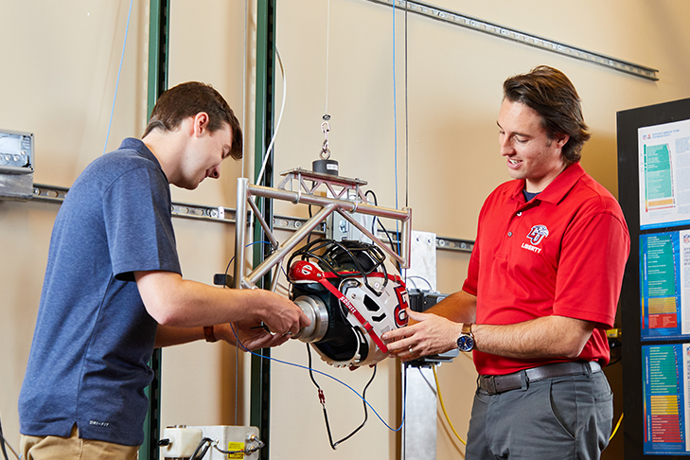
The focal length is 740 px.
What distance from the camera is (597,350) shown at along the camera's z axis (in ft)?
6.65

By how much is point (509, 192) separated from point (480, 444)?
0.75 m

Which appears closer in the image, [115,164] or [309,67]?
[115,164]

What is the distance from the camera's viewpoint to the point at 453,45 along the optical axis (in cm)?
360

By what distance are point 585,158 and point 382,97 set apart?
1.36m

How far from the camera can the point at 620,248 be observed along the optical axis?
199cm

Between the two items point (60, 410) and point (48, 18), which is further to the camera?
point (48, 18)

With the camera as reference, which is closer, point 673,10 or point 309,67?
point 309,67

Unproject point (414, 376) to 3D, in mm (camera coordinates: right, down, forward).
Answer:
(303, 641, 3256)

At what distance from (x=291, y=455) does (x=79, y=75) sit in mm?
1635

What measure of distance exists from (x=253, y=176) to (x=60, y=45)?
0.84 m

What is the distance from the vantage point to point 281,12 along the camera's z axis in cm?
306

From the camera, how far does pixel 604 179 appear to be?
4.11m

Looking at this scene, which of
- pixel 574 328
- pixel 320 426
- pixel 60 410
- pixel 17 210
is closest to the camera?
pixel 60 410

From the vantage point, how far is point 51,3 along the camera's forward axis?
2.54m

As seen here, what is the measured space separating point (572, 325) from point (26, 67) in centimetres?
191

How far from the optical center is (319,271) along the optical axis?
1.94m

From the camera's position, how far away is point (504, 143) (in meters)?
2.19

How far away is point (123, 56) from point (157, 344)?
1.18 m

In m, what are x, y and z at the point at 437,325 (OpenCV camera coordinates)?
(0.26, 0.26, 2.05)

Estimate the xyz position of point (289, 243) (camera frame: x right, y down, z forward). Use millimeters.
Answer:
(-152, 37, 2026)

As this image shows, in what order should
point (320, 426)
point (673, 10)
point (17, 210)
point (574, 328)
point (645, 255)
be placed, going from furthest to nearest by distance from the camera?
point (673, 10)
point (645, 255)
point (320, 426)
point (17, 210)
point (574, 328)

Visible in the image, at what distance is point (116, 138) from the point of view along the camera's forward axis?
8.68ft
